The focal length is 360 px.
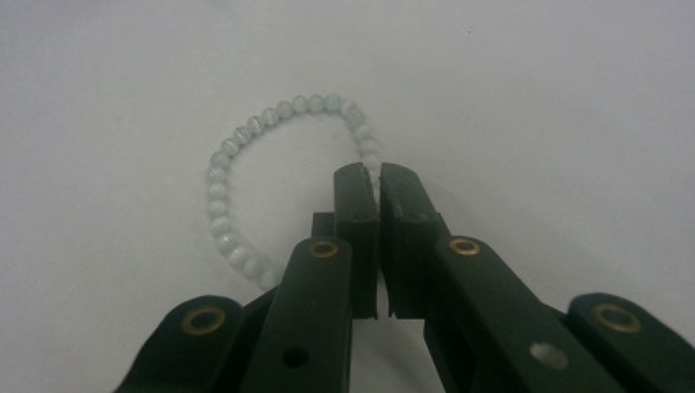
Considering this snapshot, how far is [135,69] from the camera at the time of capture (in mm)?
134

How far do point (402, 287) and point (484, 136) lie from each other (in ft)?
0.226

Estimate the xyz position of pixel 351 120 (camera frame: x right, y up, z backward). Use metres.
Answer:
(0.002, 0.027, -0.125)

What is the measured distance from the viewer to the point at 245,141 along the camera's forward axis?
0.120 m

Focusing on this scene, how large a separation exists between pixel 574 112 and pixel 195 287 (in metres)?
0.141

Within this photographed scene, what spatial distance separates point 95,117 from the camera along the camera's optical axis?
0.410 ft

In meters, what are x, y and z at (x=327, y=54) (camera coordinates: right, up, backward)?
(-0.007, 0.055, -0.137)

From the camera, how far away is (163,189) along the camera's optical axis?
0.375 ft

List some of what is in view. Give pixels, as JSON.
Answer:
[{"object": "bracelet", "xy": [220, 190]}]

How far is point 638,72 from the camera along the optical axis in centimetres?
13.5

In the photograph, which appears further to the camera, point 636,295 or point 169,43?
point 169,43

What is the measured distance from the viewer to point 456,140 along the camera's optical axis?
12.3 centimetres

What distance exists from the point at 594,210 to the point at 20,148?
0.626 ft

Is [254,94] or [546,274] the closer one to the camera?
[546,274]

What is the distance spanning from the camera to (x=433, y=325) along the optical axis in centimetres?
7.8

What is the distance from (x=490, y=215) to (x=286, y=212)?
2.54 inches

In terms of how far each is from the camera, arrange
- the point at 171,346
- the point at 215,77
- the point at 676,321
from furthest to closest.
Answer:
the point at 215,77, the point at 676,321, the point at 171,346

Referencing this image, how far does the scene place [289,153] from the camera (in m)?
0.120
